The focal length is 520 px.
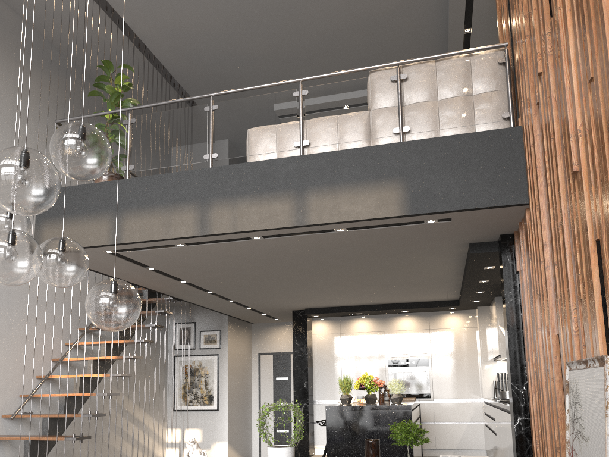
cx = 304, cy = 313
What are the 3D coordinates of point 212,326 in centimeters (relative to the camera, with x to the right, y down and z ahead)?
(-165, 25, 933)

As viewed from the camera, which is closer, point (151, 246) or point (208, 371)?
point (151, 246)

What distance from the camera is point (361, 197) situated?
412cm

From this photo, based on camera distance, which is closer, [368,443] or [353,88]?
[368,443]

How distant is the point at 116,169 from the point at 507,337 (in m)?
3.84

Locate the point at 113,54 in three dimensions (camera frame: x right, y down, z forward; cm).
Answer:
(-263, -357, 719)

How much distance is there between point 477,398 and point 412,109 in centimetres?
529

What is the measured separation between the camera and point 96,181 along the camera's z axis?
5179 mm

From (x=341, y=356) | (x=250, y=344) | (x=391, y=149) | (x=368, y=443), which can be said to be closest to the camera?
(x=368, y=443)

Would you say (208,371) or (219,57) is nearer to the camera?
(219,57)

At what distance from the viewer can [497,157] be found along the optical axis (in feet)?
12.8

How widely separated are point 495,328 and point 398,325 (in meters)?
1.72

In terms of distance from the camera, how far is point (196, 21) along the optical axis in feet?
21.6

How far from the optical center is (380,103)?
4.27 metres

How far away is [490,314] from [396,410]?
3.37 metres

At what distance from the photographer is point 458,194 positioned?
155 inches

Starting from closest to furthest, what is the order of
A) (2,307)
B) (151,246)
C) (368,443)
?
(368,443), (151,246), (2,307)

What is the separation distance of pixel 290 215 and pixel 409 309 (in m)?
4.43

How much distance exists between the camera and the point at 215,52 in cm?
720

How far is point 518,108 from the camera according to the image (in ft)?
13.2

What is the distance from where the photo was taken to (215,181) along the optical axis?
176 inches

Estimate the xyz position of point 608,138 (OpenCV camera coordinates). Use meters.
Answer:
(1.21, -0.69, 2.07)

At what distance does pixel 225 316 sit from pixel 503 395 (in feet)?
15.9
